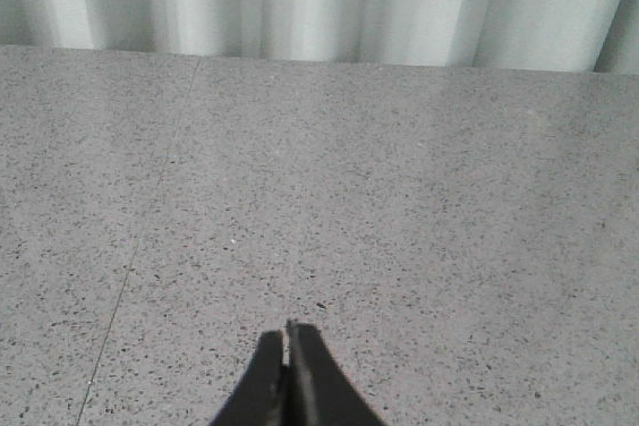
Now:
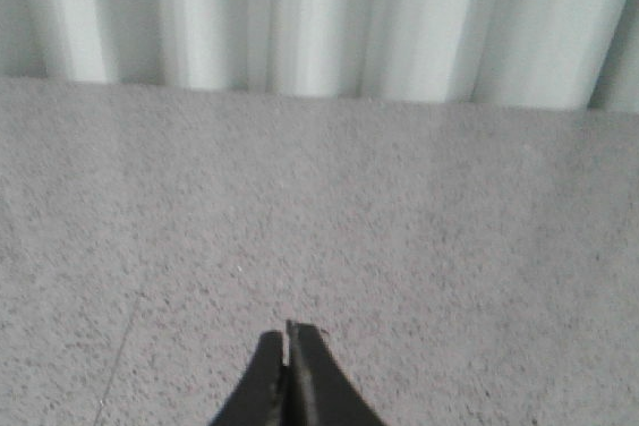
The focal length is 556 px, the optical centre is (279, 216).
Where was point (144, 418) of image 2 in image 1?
[134, 398]
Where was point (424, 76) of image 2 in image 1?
[424, 38]
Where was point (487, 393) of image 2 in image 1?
[489, 366]
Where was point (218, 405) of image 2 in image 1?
[211, 385]
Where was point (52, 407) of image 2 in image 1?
[38, 388]
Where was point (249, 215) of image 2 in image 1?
[243, 186]
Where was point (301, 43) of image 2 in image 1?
[296, 5]
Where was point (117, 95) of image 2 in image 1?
[104, 62]
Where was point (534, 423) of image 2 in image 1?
[536, 396]
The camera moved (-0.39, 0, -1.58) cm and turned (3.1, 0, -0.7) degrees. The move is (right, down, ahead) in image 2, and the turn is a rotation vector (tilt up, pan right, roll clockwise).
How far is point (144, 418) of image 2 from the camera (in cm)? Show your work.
Same point in image 1: (134, 398)
Lens distortion: small
With the camera's turn undone = (134, 398) rotated by (-3.1, 0, 0.7) degrees = (129, 430)
Disparity in x = 129 − 144 = -15 px
Pixels from centre = 129 − 279 = -150 px
Depth = (focal length × move right − pixels from centre × move ahead) / disparity = (556 × (-0.39) − (-150) × (-1.58)) / (-15) = (-216.84 − 237) / (-15) = -453.84 / (-15) = 30.3 cm
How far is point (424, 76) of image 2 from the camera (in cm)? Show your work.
Same point in image 1: (424, 38)
Lens distortion: small
With the camera's turn undone = (424, 38) rotated by (-3.1, 0, 0.7) degrees = (424, 72)
Disparity in y = 72 − 76 = -4 px, too small to triangulate
Estimated depth ≈ 65.0 cm
